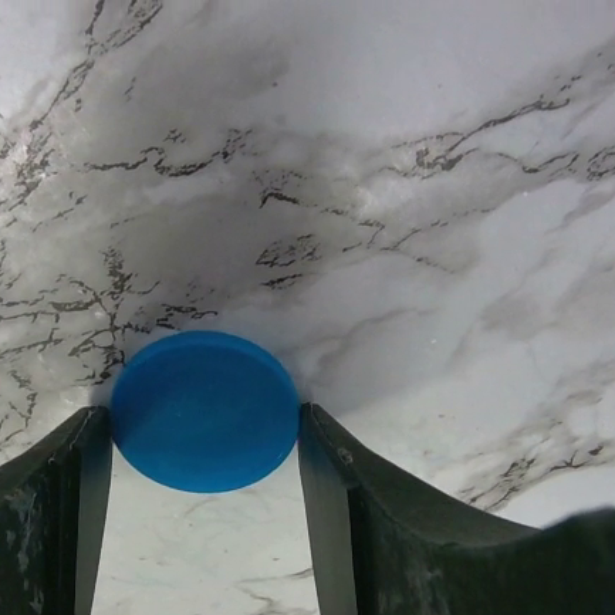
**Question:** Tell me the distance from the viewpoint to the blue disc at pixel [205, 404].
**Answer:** It's 14.1 cm away.

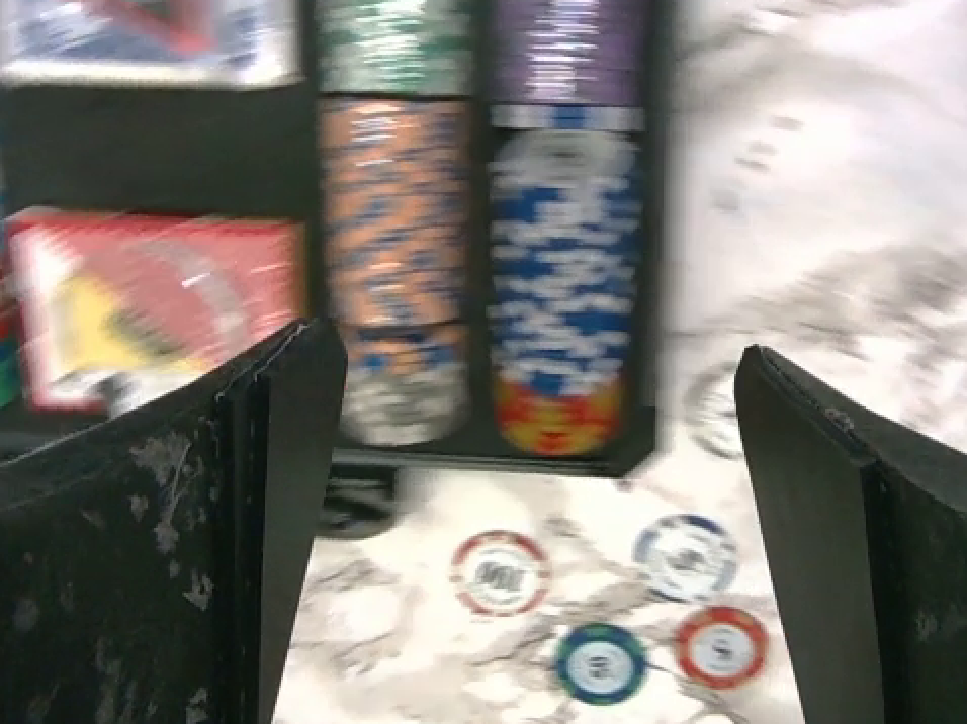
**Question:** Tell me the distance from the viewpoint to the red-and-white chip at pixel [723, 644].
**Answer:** It's 33.7 cm away.

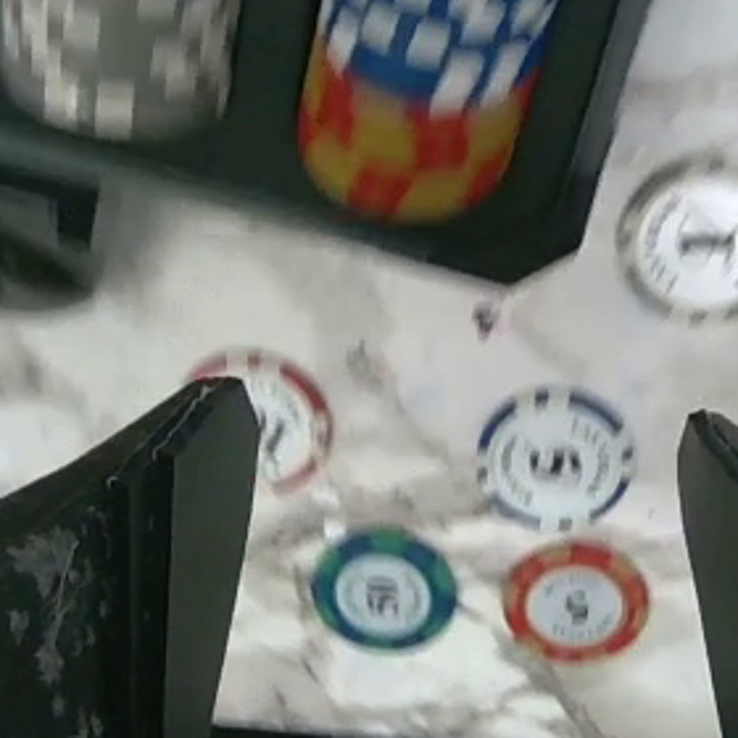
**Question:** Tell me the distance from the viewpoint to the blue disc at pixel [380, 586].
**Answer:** It's 28.4 cm away.

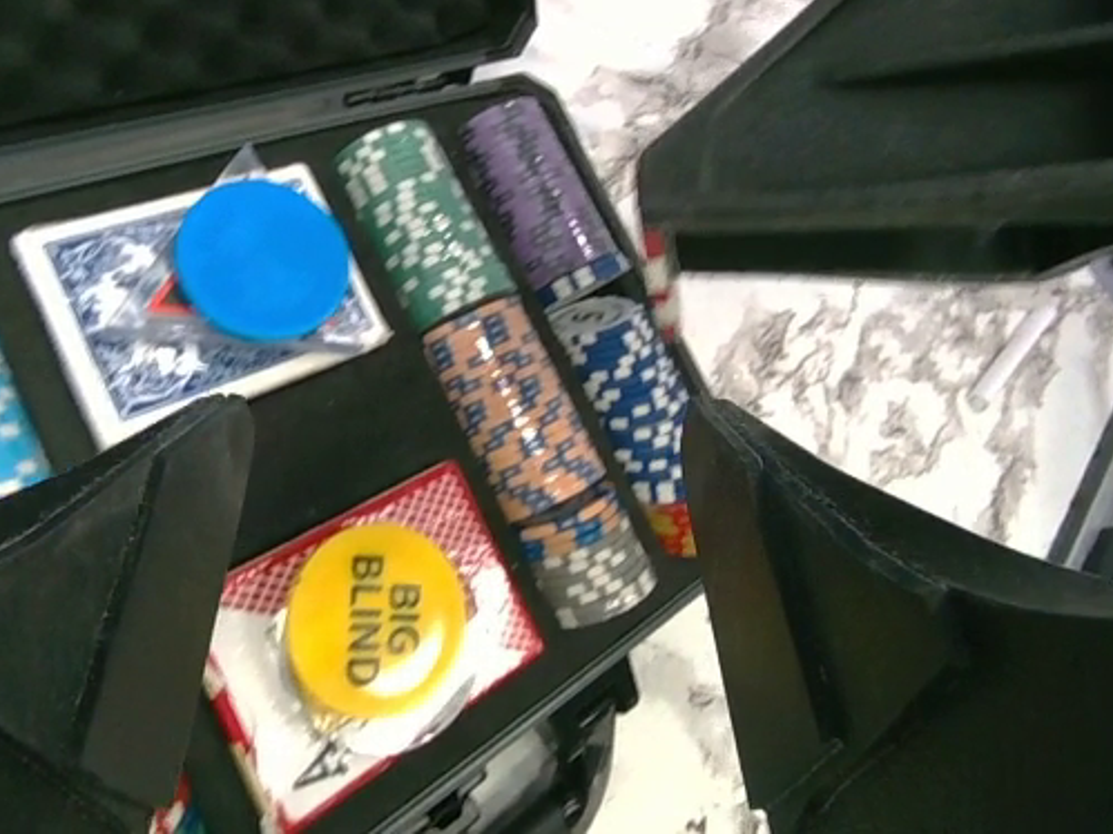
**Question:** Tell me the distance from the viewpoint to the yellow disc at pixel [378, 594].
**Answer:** It's 23.2 cm away.

